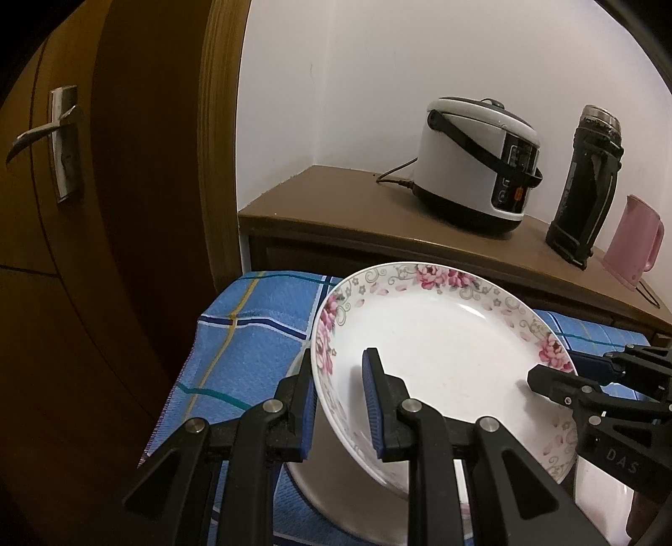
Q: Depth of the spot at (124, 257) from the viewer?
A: 27.9 centimetres.
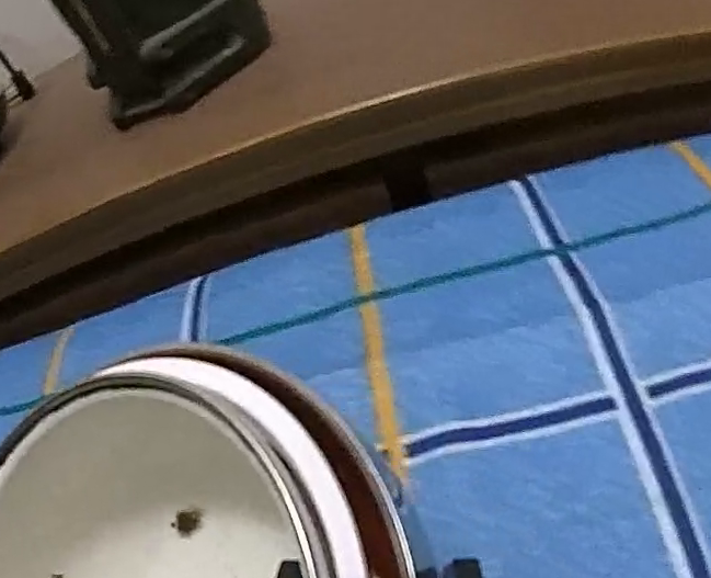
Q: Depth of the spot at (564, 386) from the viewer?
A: 21.3 centimetres.
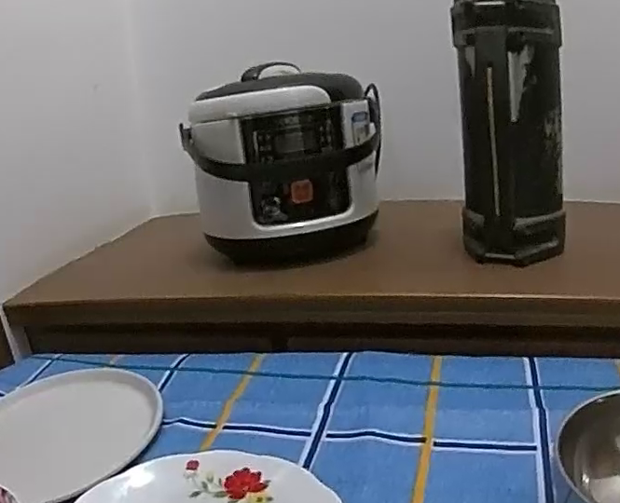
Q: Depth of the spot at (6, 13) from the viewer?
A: 62.9 centimetres.
